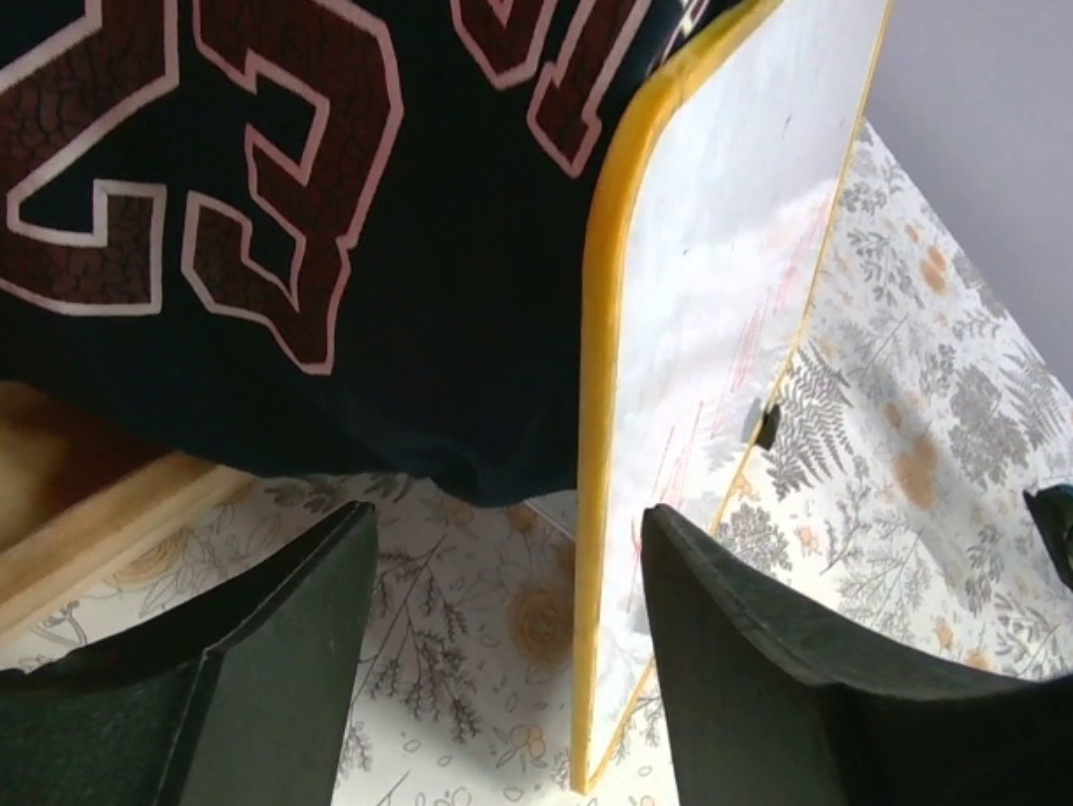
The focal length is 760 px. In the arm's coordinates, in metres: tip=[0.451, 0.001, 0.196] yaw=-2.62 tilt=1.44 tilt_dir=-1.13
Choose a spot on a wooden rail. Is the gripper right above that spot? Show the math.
Wooden rail: at (37, 544)
Spot straight below the gripper: (271, 687)
Offset right in the image ≈ -0.086 m
Offset up in the image ≈ 0.022 m
Image right, in the arm's axes = (cos(yaw), sin(yaw)) = (cos(-2.62), sin(-2.62)) = (-0.867, -0.498)
Image up, in the arm's axes = (-sin(yaw), cos(yaw)) = (0.498, -0.867)
Move = offset right × image right + offset up × image up = -0.086 × (-0.867, -0.498) + 0.022 × (0.498, -0.867) = (0.086, 0.024) m
Target = tip + move = (0.451, 0.001) + (0.086, 0.024) = (0.537, 0.025) m
Length of the move = √(0.086² + 0.024²) = 0.089 m
Lined up (within 0.02 m)? 0.089 ≥ 0.02, so no
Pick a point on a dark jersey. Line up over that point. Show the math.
Dark jersey: at (211, 201)
Spot straight below the gripper: (271, 687)
Offset right in the image ≈ -0.068 m
Offset up in the image ≈ 0.097 m
Image right, in the arm's axes = (cos(yaw), sin(yaw)) = (cos(-2.62), sin(-2.62)) = (-0.867, -0.498)
Image up, in the arm's axes = (-sin(yaw), cos(yaw)) = (0.498, -0.867)
Move = offset right × image right + offset up × image up = -0.068 × (-0.867, -0.498) + 0.097 × (0.498, -0.867) = (0.107, -0.050) m
Target = tip + move = (0.451, 0.001) + (0.107, -0.050) = (0.558, -0.049) m
Length of the move = √(0.107² + (-0.050)²) = 0.118 m
Lined up already (within 0.02 m)? 0.118 ≥ 0.02, so no
